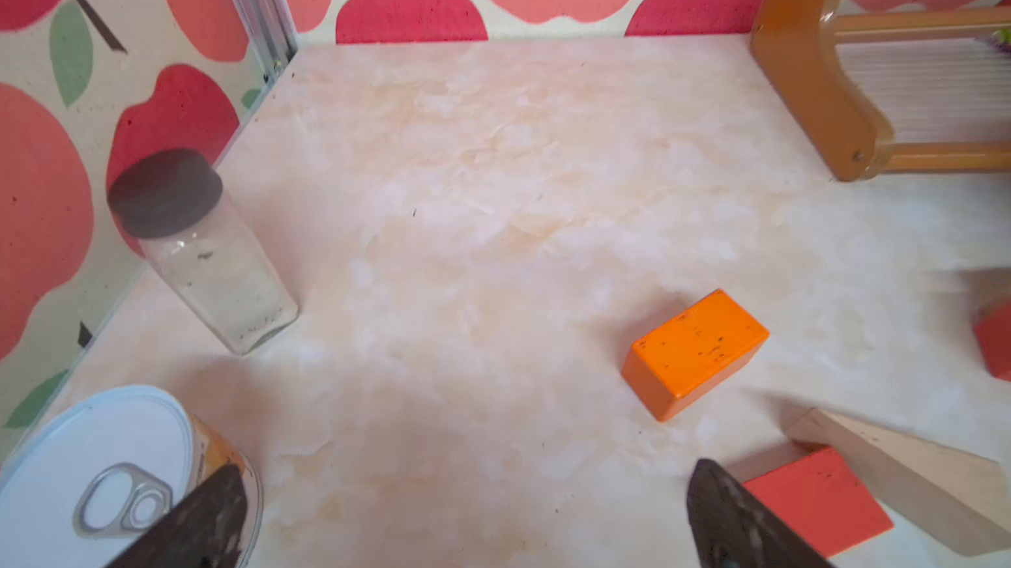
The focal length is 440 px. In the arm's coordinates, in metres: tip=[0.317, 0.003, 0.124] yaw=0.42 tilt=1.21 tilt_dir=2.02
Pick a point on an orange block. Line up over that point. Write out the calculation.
Orange block: at (705, 344)
Where the gripper would land: (484, 566)
Gap right in the picture ≈ 0.106 m
Gap up in the picture ≈ 0.074 m
Picture right, in the arm's axes = (cos(yaw), sin(yaw)) = (cos(0.42), sin(0.42)) = (0.913, 0.408)
Picture up, in the arm's axes = (-sin(yaw), cos(yaw)) = (-0.408, 0.913)
Move = gap right · picture right + gap up · picture up = 0.106 · (0.913, 0.408) + 0.074 · (-0.408, 0.913) = (0.067, 0.111) m
Target = tip + move = (0.317, 0.003) + (0.067, 0.111) = (0.384, 0.114) m
Length of the move = √(0.067² + 0.111²) = 0.130 m
Lined up already (within 0.02 m)? 0.130 ≥ 0.02, so no
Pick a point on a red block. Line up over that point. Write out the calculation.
Red block: at (814, 493)
Where the gripper would land: (484, 566)
Gap right in the picture ≈ 0.133 m
Gap up in the picture ≈ 0.019 m
Picture right, in the arm's axes = (cos(yaw), sin(yaw)) = (cos(0.42), sin(0.42)) = (0.913, 0.408)
Picture up, in the arm's axes = (-sin(yaw), cos(yaw)) = (-0.408, 0.913)
Move = gap right · picture right + gap up · picture up = 0.133 · (0.913, 0.408) + 0.019 · (-0.408, 0.913) = (0.114, 0.072) m
Target = tip + move = (0.317, 0.003) + (0.114, 0.072) = (0.431, 0.075) m
Length of the move = √(0.114² + 0.072²) = 0.135 m
Lined up already (within 0.02 m)? 0.135 ≥ 0.02, so no
